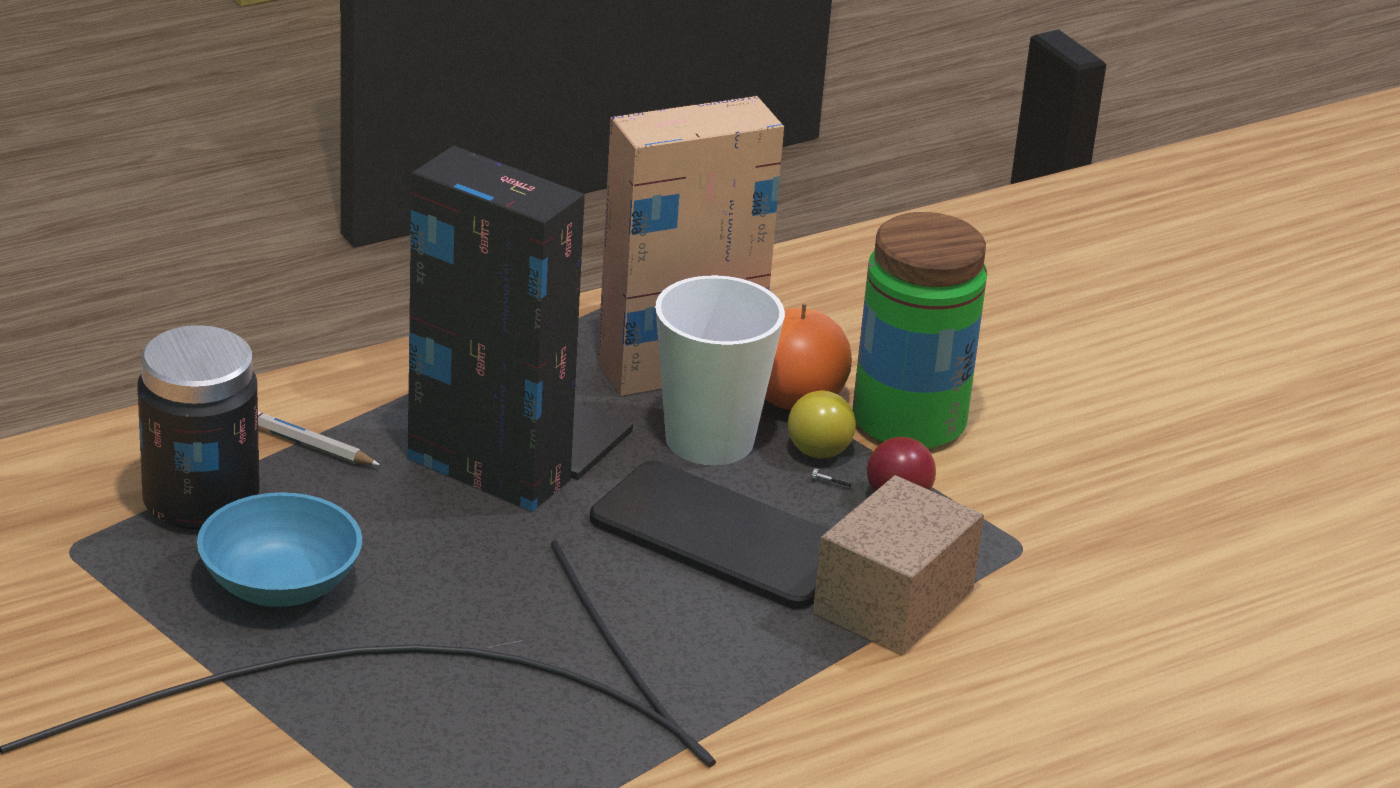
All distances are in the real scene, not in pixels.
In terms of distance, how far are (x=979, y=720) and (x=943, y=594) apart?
8.7 centimetres

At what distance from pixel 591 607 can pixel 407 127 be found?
60.48 inches

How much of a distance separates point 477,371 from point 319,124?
5.678 ft

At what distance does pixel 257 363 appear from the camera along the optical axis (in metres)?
2.993

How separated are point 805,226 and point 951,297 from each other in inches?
60.05

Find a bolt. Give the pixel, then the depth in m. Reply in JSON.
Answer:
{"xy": [829, 478], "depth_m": 1.785}

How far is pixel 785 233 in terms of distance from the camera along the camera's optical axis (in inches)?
128.58

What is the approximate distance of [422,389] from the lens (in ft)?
5.739

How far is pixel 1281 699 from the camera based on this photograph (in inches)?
64.89

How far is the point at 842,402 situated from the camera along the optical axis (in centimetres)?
179.5

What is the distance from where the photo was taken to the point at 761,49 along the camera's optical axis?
3329 mm

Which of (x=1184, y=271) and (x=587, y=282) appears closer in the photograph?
(x=1184, y=271)

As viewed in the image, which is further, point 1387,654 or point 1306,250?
point 1306,250

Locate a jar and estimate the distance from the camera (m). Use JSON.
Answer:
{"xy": [920, 328], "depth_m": 1.770}

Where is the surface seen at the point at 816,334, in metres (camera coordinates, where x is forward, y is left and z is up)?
(1.819, -0.069, 0.035)

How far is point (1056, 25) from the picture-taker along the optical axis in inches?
146.53

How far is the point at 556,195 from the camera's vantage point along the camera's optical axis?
1665mm

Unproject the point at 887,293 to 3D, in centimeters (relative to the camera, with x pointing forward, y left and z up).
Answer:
(176.9, -10.8, 5.8)

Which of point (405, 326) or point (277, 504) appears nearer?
point (277, 504)
